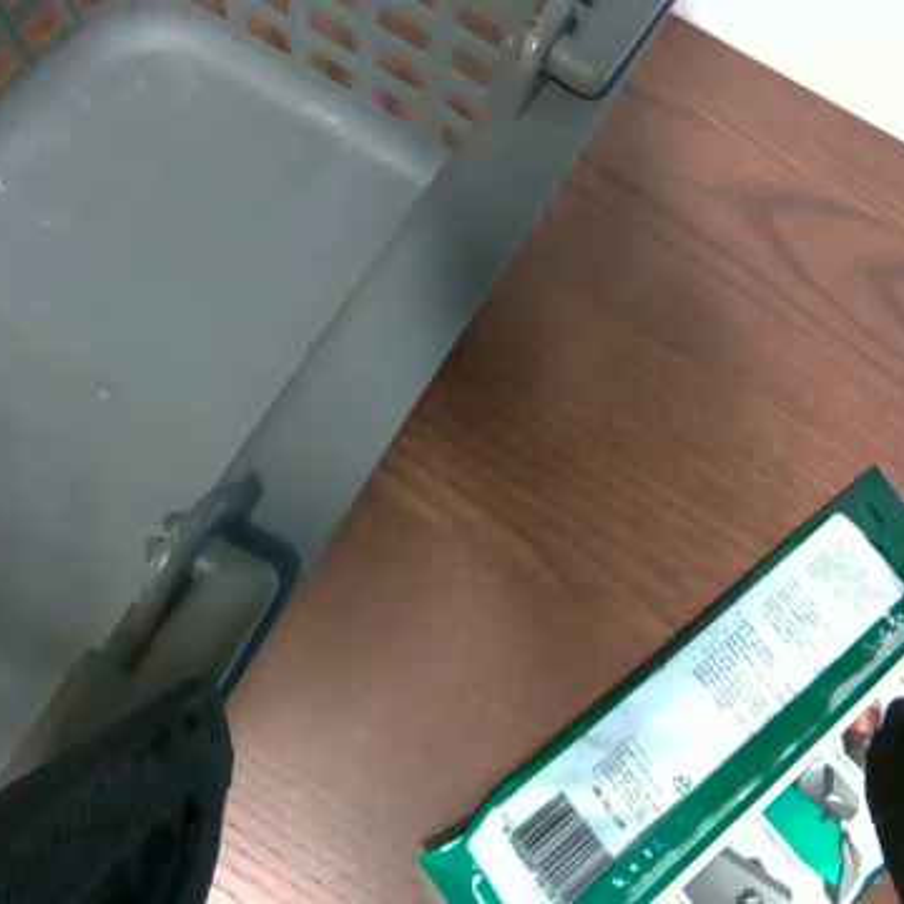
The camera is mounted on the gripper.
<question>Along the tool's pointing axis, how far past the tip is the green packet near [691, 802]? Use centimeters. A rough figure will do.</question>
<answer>18 centimeters.</answer>
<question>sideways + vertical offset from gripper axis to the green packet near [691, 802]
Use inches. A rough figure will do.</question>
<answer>3 inches to the right / 9 inches down.</answer>
